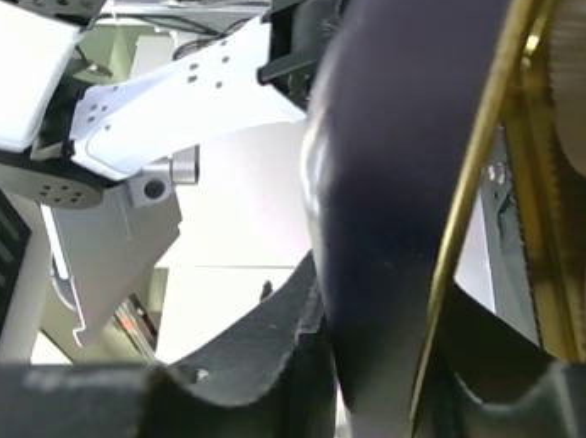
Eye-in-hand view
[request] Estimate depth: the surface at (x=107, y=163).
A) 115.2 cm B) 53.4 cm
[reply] B
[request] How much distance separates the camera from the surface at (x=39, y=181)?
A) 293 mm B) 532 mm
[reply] B
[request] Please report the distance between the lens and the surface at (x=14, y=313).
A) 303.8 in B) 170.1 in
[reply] B
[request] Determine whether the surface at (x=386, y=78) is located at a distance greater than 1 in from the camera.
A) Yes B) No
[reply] A
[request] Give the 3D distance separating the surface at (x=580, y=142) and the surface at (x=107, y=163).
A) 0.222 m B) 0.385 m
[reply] B
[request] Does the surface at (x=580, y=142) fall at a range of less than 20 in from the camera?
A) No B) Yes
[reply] B
